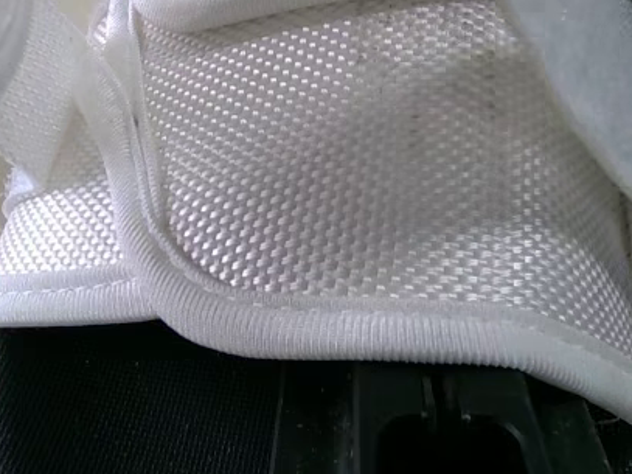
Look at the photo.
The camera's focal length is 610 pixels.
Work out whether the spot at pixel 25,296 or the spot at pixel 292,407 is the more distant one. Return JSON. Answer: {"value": "spot at pixel 25,296"}
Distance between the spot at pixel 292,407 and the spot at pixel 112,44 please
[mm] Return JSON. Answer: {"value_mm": 56}
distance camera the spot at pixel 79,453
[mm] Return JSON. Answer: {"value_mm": 86}
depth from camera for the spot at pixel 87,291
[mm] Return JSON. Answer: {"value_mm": 79}
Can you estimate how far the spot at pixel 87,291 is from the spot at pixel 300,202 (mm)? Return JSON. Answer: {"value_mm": 31}
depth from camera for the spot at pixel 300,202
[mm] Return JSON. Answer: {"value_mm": 68}
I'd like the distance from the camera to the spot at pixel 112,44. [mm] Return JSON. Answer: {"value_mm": 84}
